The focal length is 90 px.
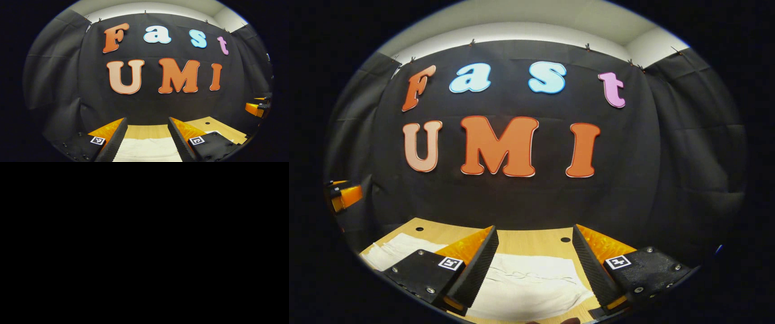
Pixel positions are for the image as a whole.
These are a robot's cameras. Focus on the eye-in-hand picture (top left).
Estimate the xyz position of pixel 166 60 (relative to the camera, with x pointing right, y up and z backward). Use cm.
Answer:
(16.3, 17.8, -59.3)

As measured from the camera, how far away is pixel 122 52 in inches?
24.85

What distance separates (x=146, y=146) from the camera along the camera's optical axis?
456 millimetres

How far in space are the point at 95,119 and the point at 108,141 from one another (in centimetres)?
85.6

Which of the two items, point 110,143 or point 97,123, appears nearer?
point 110,143

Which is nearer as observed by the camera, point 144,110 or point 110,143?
point 110,143

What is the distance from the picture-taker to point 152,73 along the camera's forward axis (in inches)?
25.21

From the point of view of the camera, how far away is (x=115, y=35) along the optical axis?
2.015 feet

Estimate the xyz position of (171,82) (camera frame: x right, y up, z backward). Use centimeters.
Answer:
(20.7, -1.4, -62.7)

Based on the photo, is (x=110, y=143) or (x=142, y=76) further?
(x=142, y=76)

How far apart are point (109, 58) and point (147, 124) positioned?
0.798m

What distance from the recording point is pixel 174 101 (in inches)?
25.83

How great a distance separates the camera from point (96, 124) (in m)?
0.667

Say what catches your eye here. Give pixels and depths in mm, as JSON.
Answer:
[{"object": "wooden table", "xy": [147, 131], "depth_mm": 680}]

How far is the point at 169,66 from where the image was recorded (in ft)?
1.960

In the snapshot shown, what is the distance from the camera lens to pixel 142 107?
0.715m

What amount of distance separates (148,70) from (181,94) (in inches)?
13.88

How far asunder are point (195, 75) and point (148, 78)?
0.386 metres
